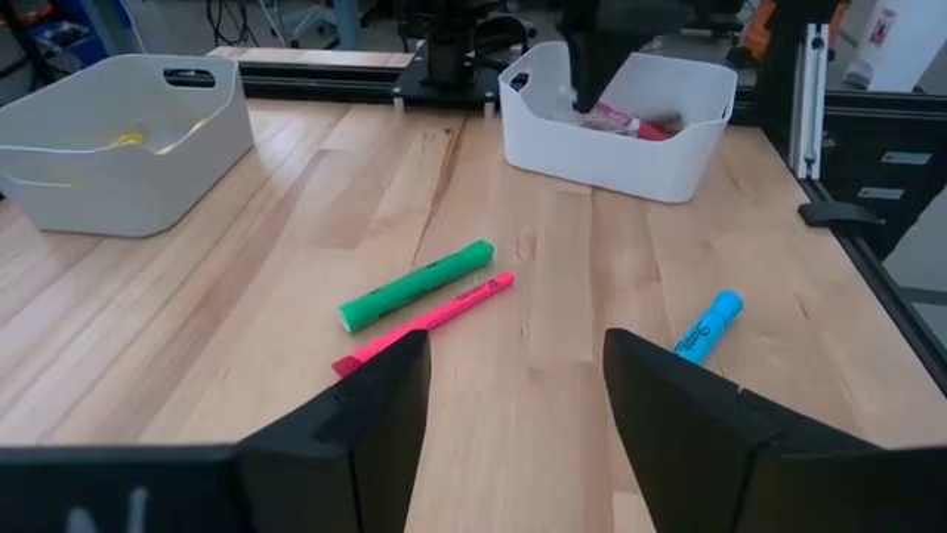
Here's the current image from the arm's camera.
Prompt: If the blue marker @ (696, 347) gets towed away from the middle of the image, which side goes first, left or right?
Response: right

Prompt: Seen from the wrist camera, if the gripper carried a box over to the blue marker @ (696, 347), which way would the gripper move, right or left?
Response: right

